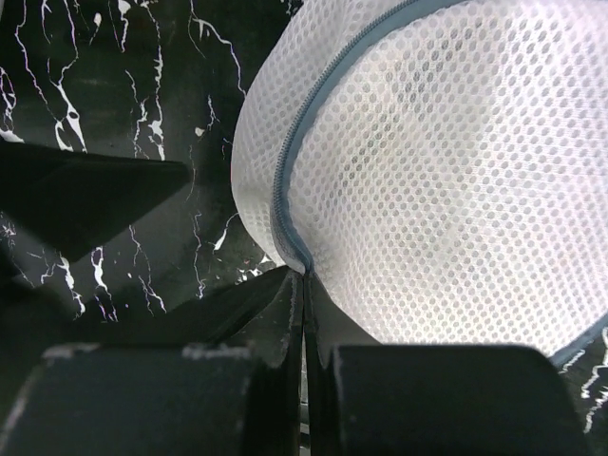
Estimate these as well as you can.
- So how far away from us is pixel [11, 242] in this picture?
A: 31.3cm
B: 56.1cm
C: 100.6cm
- A
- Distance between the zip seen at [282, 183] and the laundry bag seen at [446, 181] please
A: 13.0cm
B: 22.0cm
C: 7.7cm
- C
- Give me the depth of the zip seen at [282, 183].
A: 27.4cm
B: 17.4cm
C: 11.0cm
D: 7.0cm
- B
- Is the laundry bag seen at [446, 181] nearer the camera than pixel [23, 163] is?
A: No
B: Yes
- A
